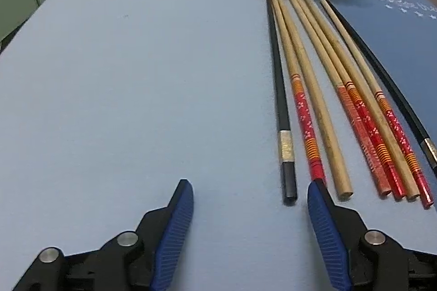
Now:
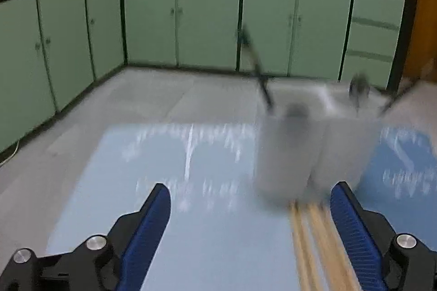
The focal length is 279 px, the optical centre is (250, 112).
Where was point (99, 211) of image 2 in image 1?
[64, 8]
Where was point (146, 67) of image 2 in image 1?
out of view
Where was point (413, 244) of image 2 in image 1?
on the gripper
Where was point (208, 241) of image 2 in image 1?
[176, 11]
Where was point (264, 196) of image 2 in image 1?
out of view
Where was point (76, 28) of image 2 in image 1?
out of view
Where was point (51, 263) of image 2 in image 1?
on the gripper
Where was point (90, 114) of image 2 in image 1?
hidden
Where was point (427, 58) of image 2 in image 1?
out of view
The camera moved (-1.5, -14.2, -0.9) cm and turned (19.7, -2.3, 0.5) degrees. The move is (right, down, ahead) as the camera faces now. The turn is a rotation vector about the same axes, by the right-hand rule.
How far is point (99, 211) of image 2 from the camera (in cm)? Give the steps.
Match in image 1: (64, 8)
Lens distortion: too large to triangulate
Estimated depth ≈ 28.5 cm
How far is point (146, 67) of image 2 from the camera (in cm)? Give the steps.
Match in image 1: out of view, so can't triangulate
Estimated depth ≈ 214.5 cm
